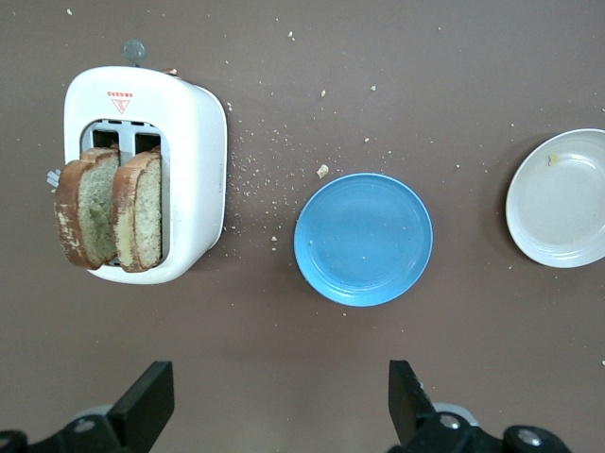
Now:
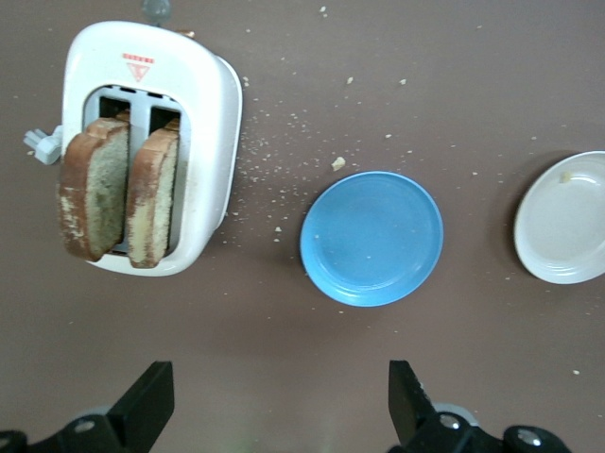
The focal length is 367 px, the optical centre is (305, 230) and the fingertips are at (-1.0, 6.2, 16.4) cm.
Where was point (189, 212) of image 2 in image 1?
[175, 222]
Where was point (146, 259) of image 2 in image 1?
[133, 262]
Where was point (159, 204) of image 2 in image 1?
[146, 215]
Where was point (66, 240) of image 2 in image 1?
[66, 250]
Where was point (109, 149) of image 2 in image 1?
[99, 172]
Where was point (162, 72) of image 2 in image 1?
[140, 103]
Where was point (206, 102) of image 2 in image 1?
[181, 124]
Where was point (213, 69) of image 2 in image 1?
[186, 96]
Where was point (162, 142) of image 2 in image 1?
[141, 161]
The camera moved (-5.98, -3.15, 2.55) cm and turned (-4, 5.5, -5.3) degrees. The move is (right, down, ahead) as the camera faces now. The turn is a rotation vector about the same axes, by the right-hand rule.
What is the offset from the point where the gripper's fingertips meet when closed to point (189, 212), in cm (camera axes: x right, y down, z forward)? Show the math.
In image 1: (175, 222)
Lens distortion: small
Corrected for the turn = (175, 222) rotated by (4, -5.5, 5.3) degrees = (136, 181)
Shift in x = 136 − 189 = -53 px
Pixels from centre = 136 − 305 = -169 px
Depth = (focal length × move right − pixels from centre × move ahead) / shift = (367 × (-5.98) − (-169) × 2.55) / (-53) = (-2194.66 − (-430.95)) / (-53) = -1763.71 / (-53) = 33.3 cm
Right of the camera = (x − centre x) × depth / focal length = (189 − 305) × 33.3 / 367 = -10.5 cm
Down from the camera = (y − centre y) × depth / focal length = (212 − 230) × 33.3 / 367 = -1.6 cm
Offset = (right, down, depth) − fingertips = (-10.5, -1.6, 33.3) − (-1.0, 6.2, 16.4) = (-9.5, -7.8, 16.9) cm
Would closing now pinch that exact spot? no
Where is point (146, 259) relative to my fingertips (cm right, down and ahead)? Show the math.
In image 1: (133, 262)
Lens distortion: small
Corrected for the turn = (133, 262) rotated by (4, -5.5, 5.3) degrees = (87, 219)
Shift in x = 87 − 146 = -59 px
Pixels from centre = 87 − 305 = -218 px
Depth = (focal length × move right − pixels from centre × move ahead) / shift = (367 × (-5.98) − (-218) × 2.55) / (-59) = (-2194.66 − (-555.9)) / (-59) = -1638.76 / (-59) = 27.8 cm
Right of the camera = (x − centre x) × depth / focal length = (146 − 305) × 27.8 / 367 = -12.0 cm
Down from the camera = (y − centre y) × depth / focal length = (259 − 230) × 27.8 / 367 = 2.2 cm
Offset = (right, down, depth) − fingertips = (-12.0, 2.2, 27.8) − (-1.0, 6.2, 16.4) = (-11.0, -4.0, 11.4) cm
Would closing now pinch that exact spot? no
